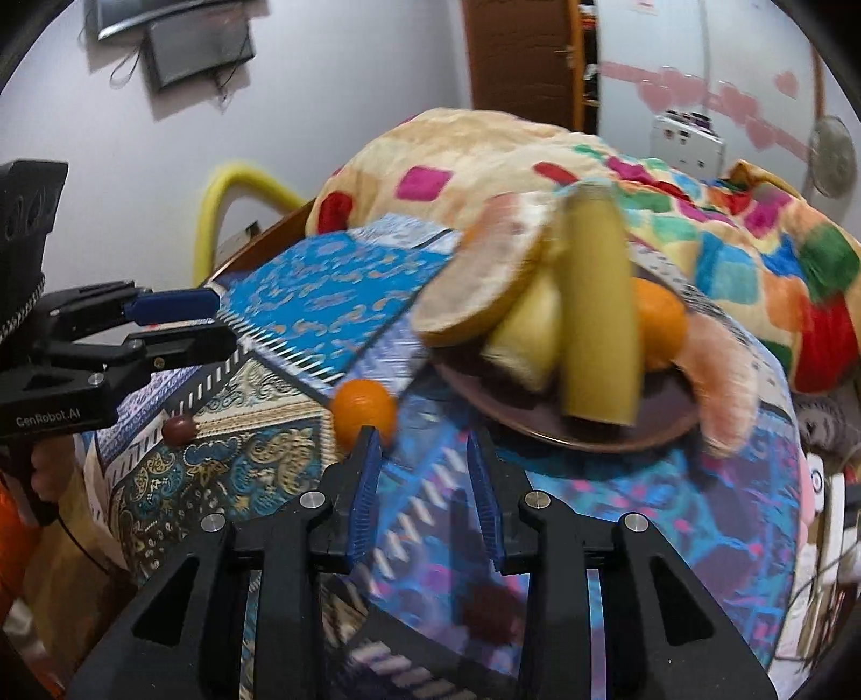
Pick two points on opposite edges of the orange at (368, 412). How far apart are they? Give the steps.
Actual size ≈ 3.0 cm
Opposite edges: (332, 417), (396, 410)
Size in pixels = √((396 − 332)² + (417 − 410)²) = 64 px
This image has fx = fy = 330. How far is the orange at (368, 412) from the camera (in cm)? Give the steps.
Depth = focal length × actual size ÷ size in pixels = 330 × 3.0 ÷ 64 = 15.5 cm
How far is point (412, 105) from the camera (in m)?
1.680
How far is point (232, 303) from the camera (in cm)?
28.8
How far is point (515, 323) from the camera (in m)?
0.155
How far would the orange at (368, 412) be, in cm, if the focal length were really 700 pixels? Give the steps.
Depth = focal length × actual size ÷ size in pixels = 700 × 3.0 ÷ 64 = 32.8 cm
